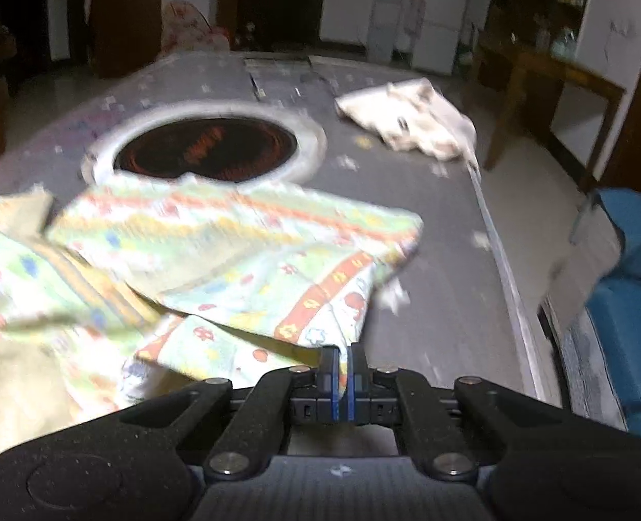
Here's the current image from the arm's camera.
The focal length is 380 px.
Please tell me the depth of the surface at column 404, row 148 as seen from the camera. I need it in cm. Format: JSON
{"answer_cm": 48.8}
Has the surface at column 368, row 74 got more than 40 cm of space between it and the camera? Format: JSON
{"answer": true}
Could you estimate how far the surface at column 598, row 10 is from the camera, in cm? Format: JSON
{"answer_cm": 166.2}
